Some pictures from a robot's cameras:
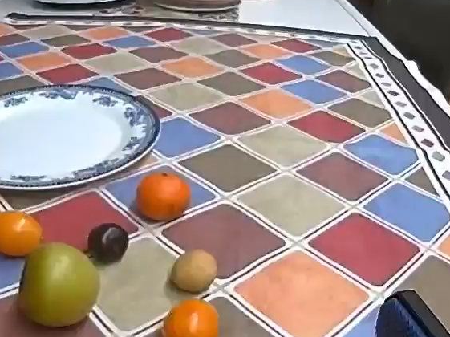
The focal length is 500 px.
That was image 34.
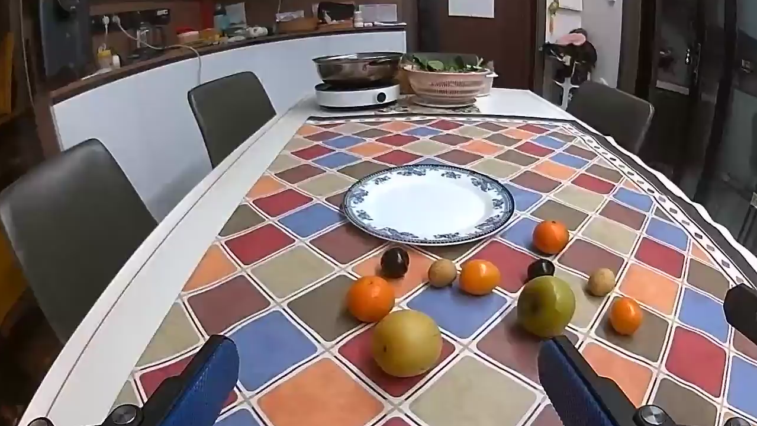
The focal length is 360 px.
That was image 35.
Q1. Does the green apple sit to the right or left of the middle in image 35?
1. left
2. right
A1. 2. right

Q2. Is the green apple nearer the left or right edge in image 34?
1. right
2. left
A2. 2. left

